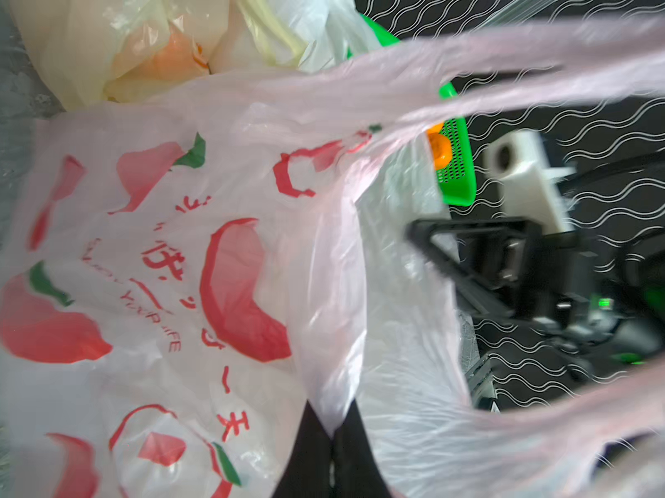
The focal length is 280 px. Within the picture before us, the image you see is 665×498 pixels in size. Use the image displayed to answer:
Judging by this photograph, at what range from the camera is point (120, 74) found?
21.7cm

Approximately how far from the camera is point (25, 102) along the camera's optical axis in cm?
22.8

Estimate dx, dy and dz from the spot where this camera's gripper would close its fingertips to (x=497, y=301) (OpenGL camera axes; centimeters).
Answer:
(10.7, 1.4, -8.7)

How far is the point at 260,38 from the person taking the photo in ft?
0.780

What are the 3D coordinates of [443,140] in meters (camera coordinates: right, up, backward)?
(0.242, 0.224, -0.595)

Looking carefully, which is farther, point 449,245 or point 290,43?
point 290,43

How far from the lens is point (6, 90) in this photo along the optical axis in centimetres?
22.1

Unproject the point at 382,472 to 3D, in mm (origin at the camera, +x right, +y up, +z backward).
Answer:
(29, -119, -164)

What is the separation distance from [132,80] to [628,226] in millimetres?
799

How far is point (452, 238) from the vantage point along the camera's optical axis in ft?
0.647

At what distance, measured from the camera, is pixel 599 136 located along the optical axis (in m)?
0.541

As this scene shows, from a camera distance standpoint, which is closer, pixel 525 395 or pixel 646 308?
pixel 646 308

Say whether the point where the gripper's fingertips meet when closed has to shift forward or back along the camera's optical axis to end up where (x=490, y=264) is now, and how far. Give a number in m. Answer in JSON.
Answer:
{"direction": "forward", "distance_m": 0.096}

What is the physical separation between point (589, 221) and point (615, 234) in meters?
0.046

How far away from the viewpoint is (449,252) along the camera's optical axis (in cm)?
19.7

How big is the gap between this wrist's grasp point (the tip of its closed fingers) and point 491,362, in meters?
0.800

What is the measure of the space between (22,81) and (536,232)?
16.39 inches

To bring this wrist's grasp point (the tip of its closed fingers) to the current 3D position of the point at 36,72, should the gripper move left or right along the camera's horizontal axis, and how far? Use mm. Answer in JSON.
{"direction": "left", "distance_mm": 255}

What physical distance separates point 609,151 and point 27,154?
857mm

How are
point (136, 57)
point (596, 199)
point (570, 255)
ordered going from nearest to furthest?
1. point (570, 255)
2. point (136, 57)
3. point (596, 199)

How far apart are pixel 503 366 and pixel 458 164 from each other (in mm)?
496

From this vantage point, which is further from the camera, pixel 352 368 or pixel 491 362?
pixel 491 362

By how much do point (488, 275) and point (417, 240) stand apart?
0.055m

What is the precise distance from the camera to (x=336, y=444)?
68mm

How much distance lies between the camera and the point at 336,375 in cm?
8.7

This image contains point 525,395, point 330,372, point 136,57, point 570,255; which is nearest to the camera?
point 330,372

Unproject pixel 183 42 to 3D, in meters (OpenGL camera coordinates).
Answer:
(-0.132, 0.172, -0.242)
